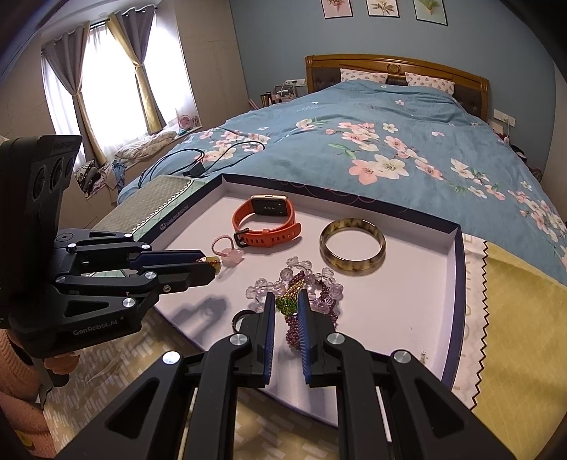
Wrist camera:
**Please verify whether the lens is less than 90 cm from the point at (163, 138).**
no

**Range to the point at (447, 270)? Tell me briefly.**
Somewhere near 15.9 cm.

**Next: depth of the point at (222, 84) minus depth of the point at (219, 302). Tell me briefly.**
The gap is 182.9 cm.

